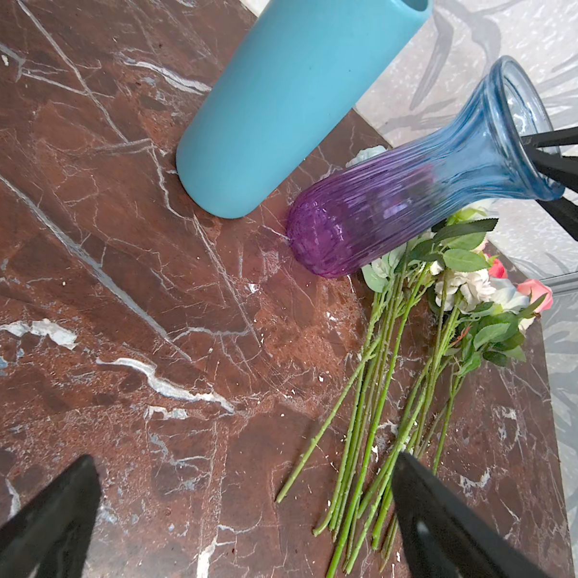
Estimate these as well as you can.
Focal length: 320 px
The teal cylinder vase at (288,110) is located 8.2in from the end effector's fingertips.
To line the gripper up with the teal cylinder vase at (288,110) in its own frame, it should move 1.3in right and 3.5in up.
